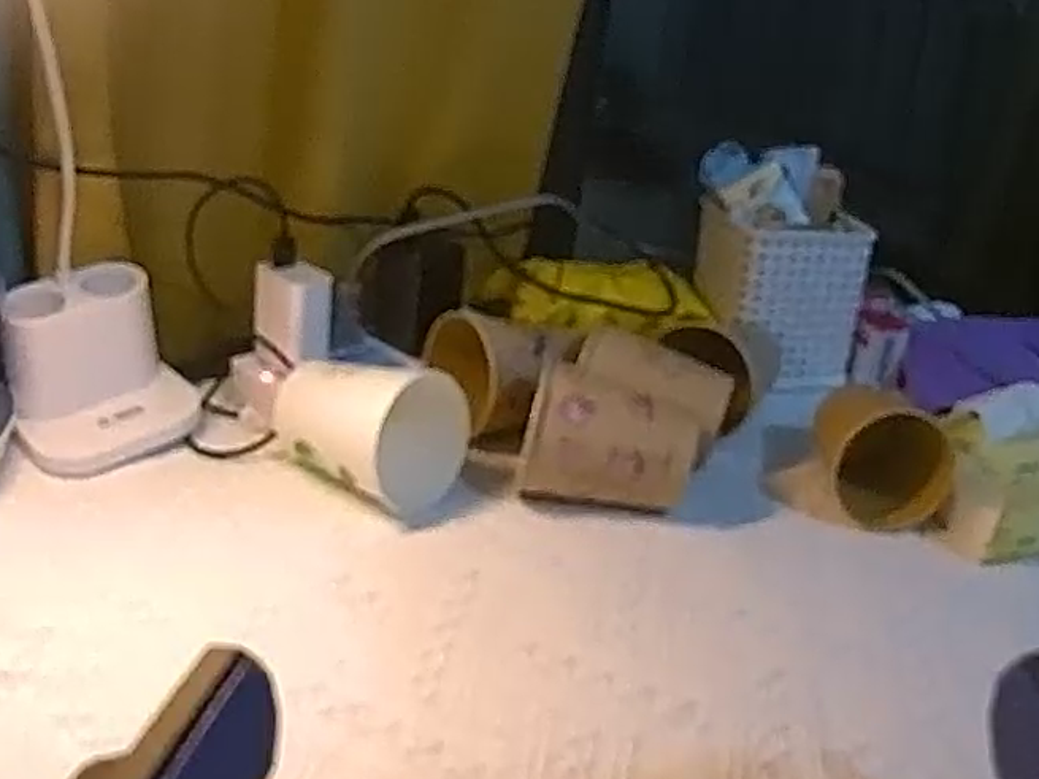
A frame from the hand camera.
Which direction, right or left, would you tug the basket seen at (795, 284) to get it farther from the middle of the image?
Answer: right
Which border of the image, left or right, is farther from the white holder seen at (91, 384)?
Answer: right
